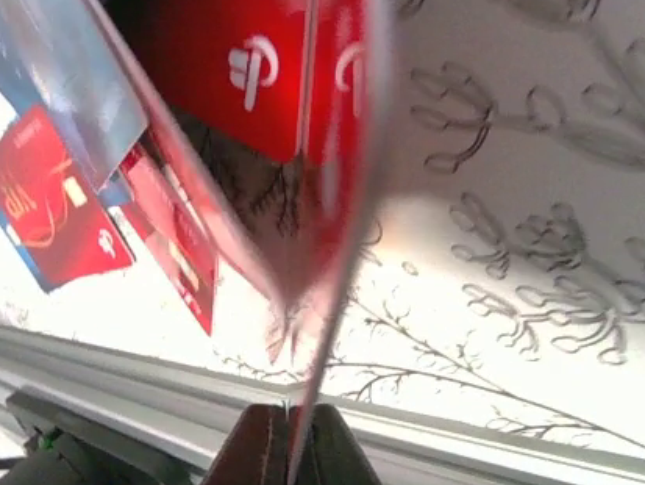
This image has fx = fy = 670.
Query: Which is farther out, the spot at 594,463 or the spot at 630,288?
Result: That's the spot at 594,463.
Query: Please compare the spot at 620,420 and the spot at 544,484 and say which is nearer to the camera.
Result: The spot at 620,420 is closer to the camera.
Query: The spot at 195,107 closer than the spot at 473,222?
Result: no
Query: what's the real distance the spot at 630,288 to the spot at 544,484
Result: Somewhere around 0.053 m.
